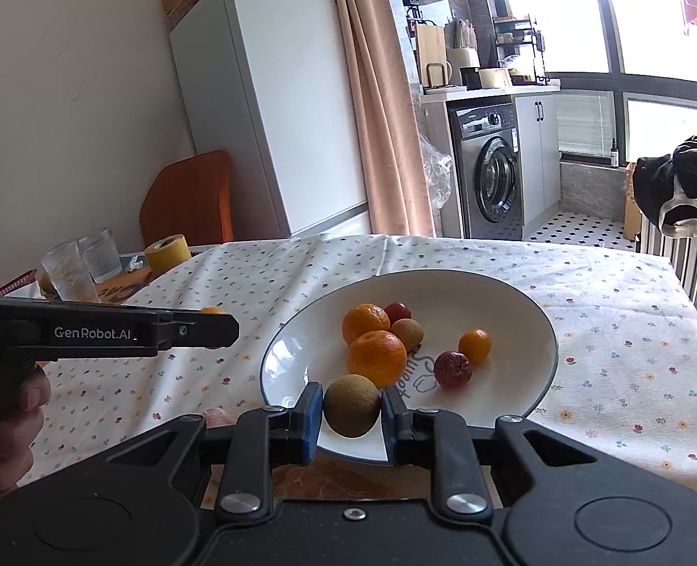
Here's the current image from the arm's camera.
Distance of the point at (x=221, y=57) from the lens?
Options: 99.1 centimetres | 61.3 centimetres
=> 99.1 centimetres
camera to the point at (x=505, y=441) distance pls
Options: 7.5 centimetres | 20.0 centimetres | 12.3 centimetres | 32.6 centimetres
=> 7.5 centimetres
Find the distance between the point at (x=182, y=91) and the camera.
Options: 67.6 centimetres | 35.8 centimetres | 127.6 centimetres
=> 127.6 centimetres
